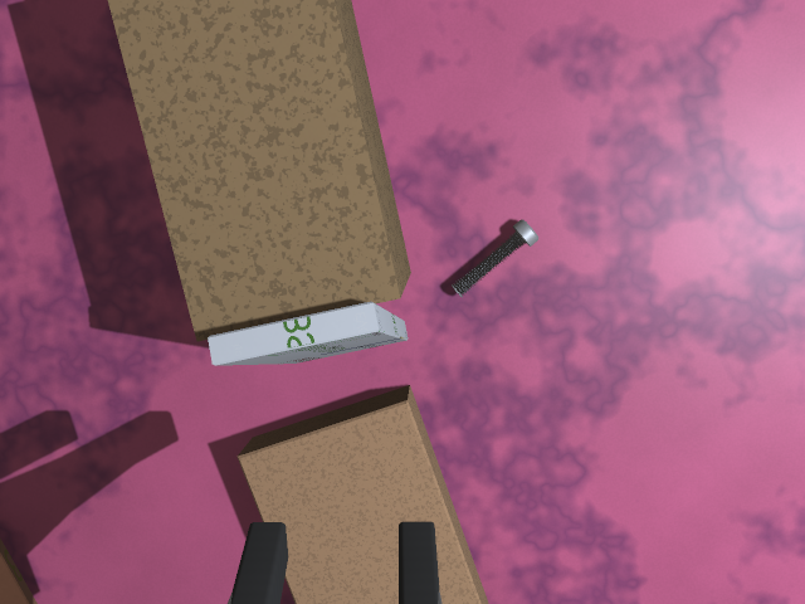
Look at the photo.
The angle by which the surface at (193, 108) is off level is 0°.
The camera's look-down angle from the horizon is 82°.
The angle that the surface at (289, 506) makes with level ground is 0°.
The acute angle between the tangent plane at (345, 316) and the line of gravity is 76°.
